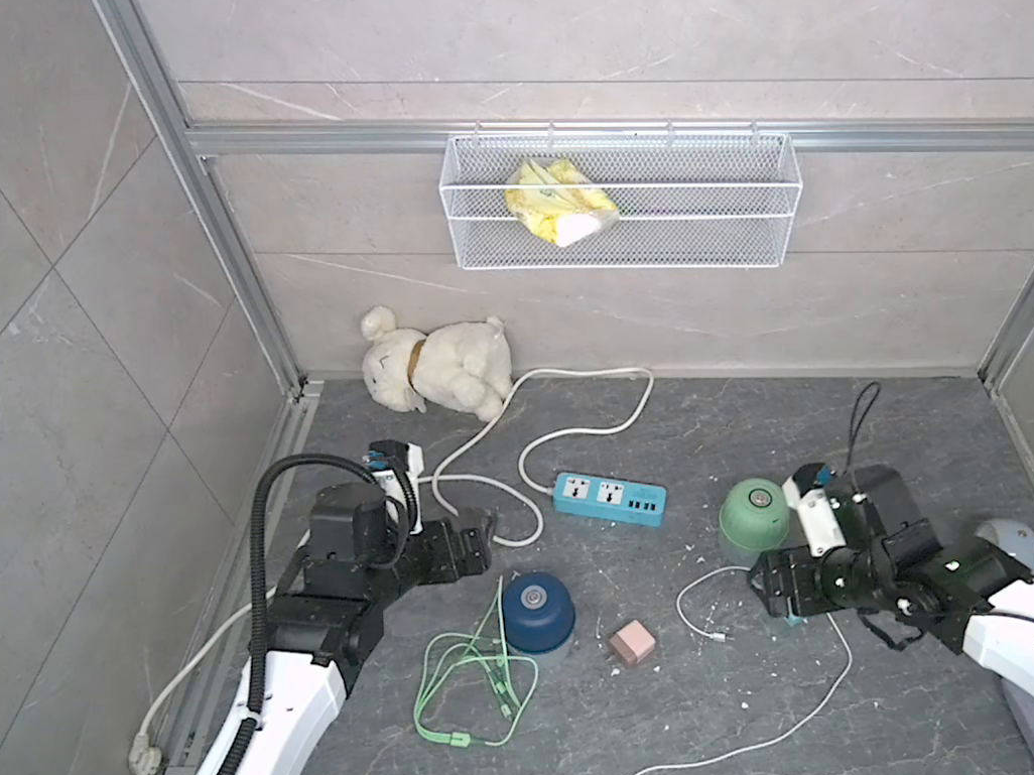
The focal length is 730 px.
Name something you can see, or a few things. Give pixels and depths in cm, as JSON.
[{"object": "thin white USB cable", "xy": [834, 624], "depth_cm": 94.6}, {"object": "yellow crumpled bag", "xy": [557, 200], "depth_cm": 86.5}, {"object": "white wire mesh basket", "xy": [680, 190], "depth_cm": 92.8}, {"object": "cream plush toy", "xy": [474, 377], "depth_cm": 110.7}]
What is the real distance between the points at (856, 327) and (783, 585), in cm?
61.7
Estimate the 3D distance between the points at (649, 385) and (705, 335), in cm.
12.8
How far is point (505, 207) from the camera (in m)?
0.903
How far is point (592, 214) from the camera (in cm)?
85.8
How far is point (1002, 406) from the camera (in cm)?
126.8
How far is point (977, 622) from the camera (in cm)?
53.4
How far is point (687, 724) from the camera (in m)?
0.873
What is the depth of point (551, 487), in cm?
106.7
